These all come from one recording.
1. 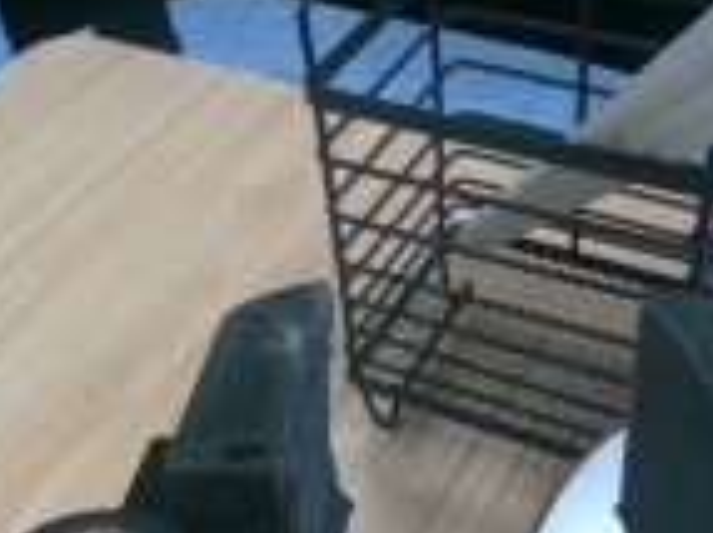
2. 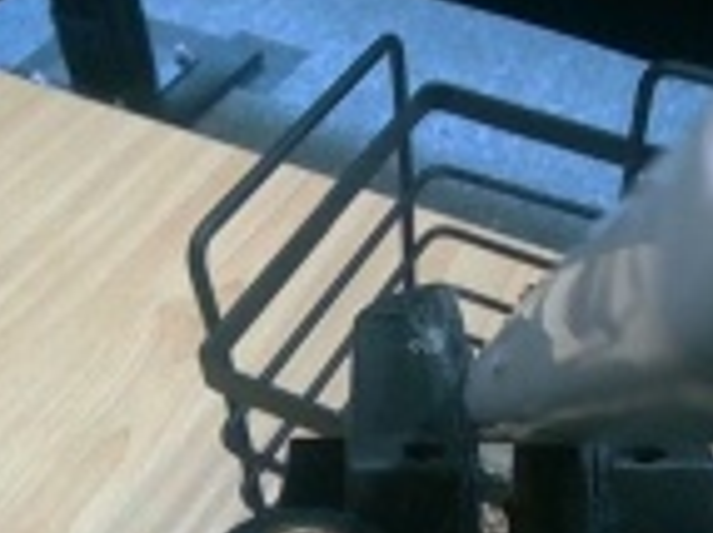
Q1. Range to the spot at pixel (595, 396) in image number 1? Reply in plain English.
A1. 0.349 meters from the camera.

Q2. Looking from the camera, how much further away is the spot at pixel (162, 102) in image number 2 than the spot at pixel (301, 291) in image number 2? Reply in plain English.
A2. Approximately 1.138 meters.

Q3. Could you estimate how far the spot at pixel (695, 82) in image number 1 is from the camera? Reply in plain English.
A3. Roughly 0.194 meters.

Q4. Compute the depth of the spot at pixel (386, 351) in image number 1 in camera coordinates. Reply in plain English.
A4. That's 0.372 meters.

